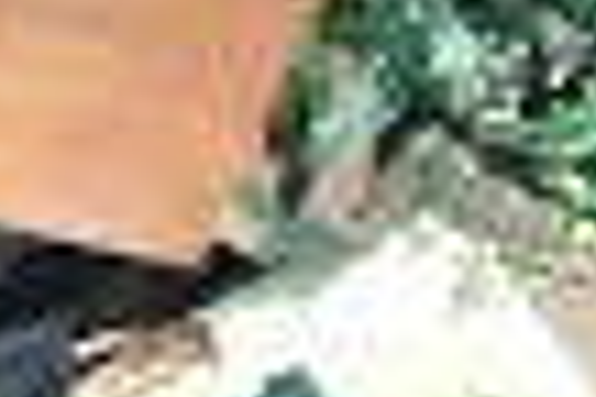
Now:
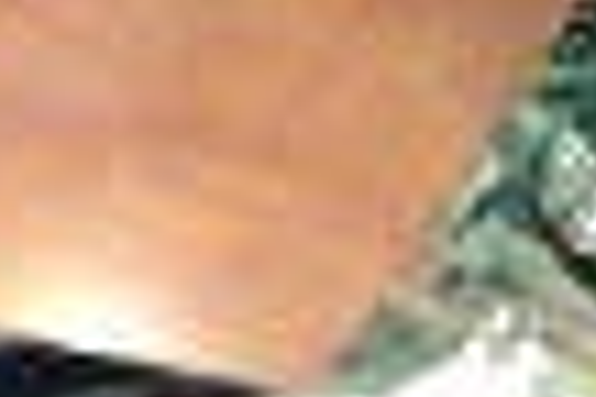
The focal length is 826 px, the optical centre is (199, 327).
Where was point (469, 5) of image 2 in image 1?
out of view
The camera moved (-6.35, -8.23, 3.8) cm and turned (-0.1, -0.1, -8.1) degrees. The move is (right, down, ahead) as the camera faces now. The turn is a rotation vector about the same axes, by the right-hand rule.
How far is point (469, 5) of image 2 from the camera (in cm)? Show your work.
In image 1: out of view, so can't triangulate
Estimated depth ≈ 37.9 cm
